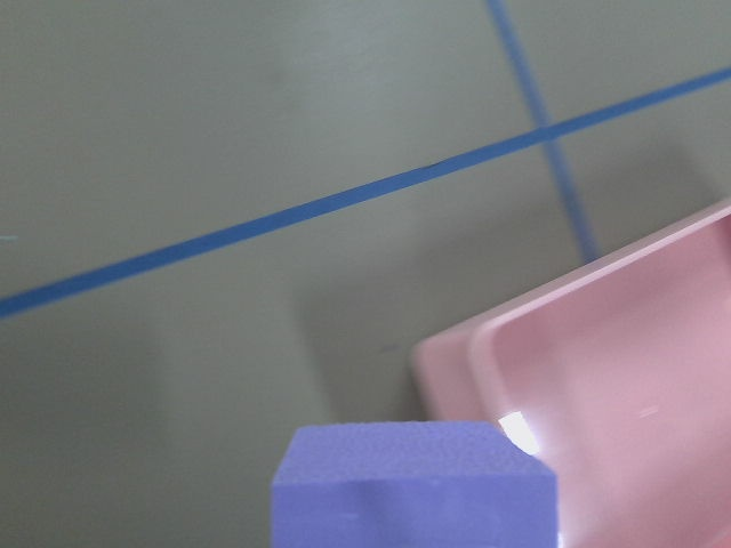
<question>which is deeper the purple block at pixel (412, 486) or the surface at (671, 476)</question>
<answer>the surface at (671, 476)</answer>
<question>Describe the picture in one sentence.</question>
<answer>A purple block at the bottom edge is seen in front of a pink bin on a grey surface marked with crossing blue lines.</answer>
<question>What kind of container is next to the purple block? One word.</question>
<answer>Bin</answer>
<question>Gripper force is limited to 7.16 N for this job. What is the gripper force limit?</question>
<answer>7.16 N</answer>
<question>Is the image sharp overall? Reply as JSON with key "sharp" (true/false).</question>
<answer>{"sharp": false}</answer>
